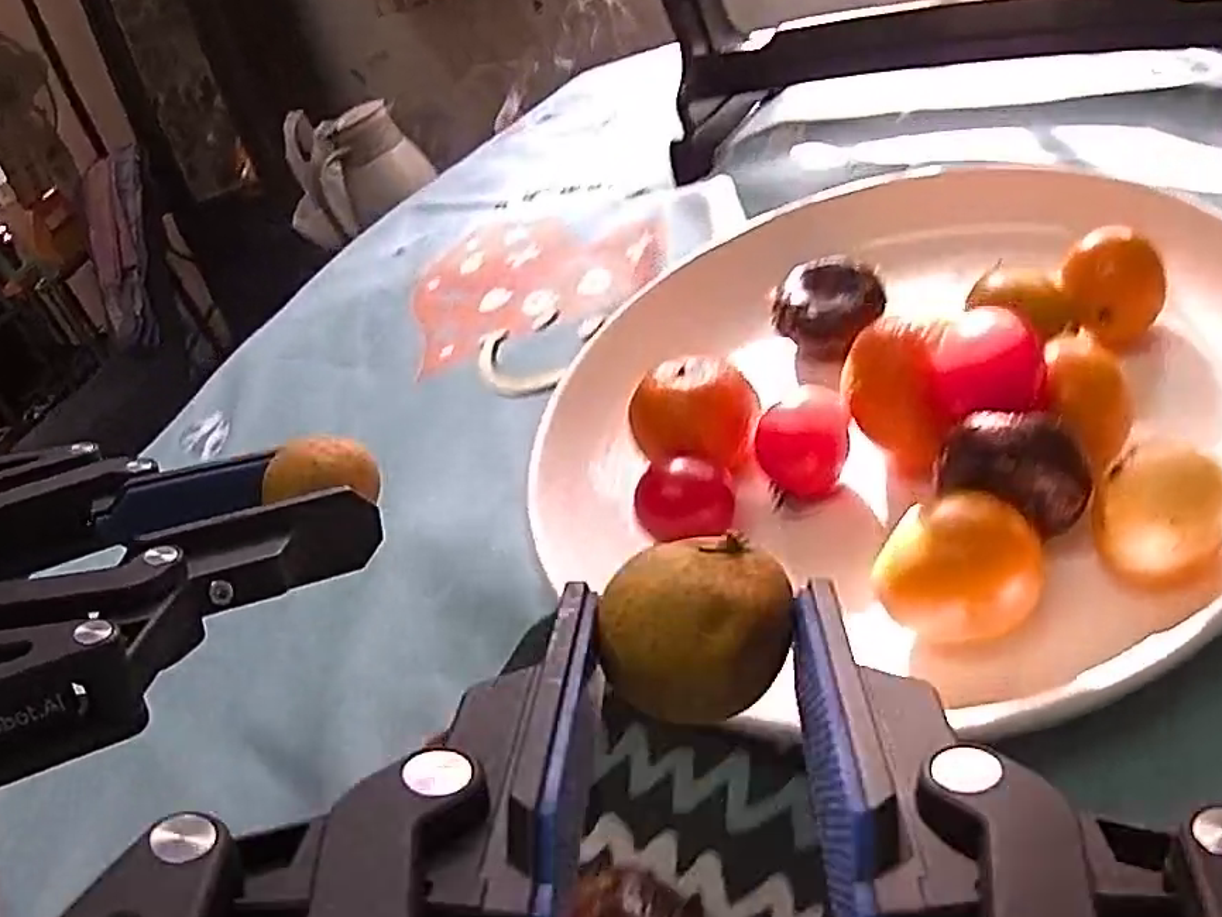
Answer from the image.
Of the red tomato at (x=985, y=356) and the round brown-green fruit at (x=696, y=624), is the round brown-green fruit at (x=696, y=624) the one that isn't nearer the camera? Answer: no
When shrinking the frame from the right edge only, which survives the crop longest, the round brown-green fruit at (x=696, y=624) or the red tomato at (x=985, y=356)? Answer: the round brown-green fruit
If the photo were a map with north at the top, would the round brown-green fruit at (x=696, y=624) be north of the red tomato at (x=985, y=356)? Answer: no
If something struck the red tomato at (x=985, y=356) on its left as seen in the photo, would the red tomato at (x=985, y=356) move toward the edge or the middle of the frame? Answer: the edge
